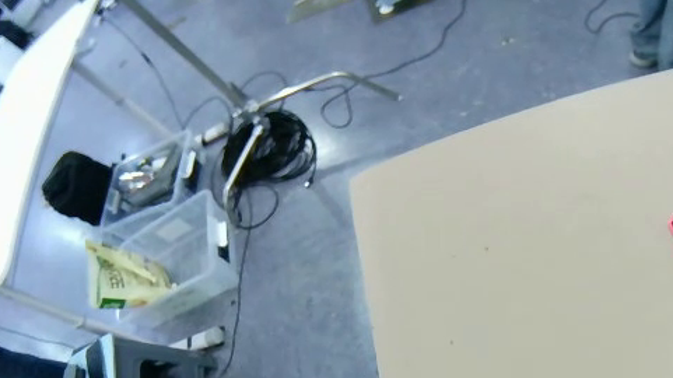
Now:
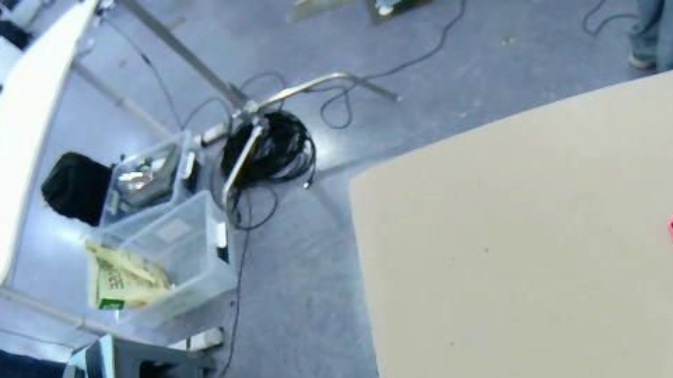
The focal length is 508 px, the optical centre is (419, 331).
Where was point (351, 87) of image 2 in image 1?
[352, 86]
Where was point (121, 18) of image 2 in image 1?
[121, 18]
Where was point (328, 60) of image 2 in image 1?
[328, 60]
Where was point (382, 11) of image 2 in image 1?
[383, 10]
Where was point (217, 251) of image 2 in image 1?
[218, 250]
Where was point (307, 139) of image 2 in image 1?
[307, 138]
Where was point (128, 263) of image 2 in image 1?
[128, 263]
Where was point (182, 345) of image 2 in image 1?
[183, 344]
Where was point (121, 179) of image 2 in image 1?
[121, 179]
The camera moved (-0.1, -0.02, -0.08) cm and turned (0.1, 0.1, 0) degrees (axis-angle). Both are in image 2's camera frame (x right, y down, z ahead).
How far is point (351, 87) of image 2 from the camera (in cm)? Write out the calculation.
Same point in image 1: (352, 86)
Lens distortion: too large to triangulate
Estimated depth ≈ 183.0 cm
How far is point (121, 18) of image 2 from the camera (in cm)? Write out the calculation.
Same point in image 1: (121, 18)
Lens distortion: too large to triangulate
Estimated depth ≈ 313.3 cm
